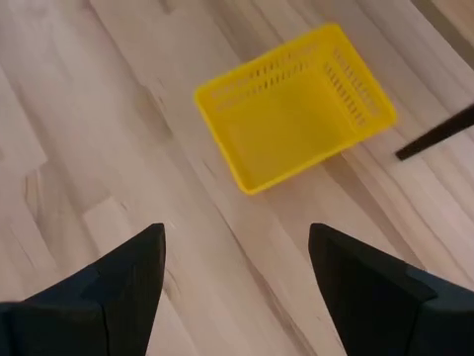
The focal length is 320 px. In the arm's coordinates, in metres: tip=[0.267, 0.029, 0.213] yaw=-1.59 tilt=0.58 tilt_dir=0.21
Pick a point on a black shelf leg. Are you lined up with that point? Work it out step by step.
Black shelf leg: at (471, 119)
Going straight down, the gripper lands at: (254, 242)
Gap right in the image: about 0.156 m
Gap up in the image: about 0.084 m
Image right, in the arm's axes = (cos(yaw), sin(yaw)) = (cos(-1.59), sin(-1.59)) = (-0.019, -1.000)
Image up, in the arm's axes = (-sin(yaw), cos(yaw)) = (1.000, -0.019)
Move = gap right * image right + gap up * image up = 0.156 * (-0.019, -1.000) + 0.084 * (1.000, -0.019) = (0.081, -0.158) m
New position = tip + move = (0.267, 0.029) + (0.081, -0.158) = (0.348, -0.129) m
Length of the move = sqrt(0.081^2 + (-0.158)^2) = 0.178 m
Lined up (within 0.02 m)? 0.178 >= 0.02, so no
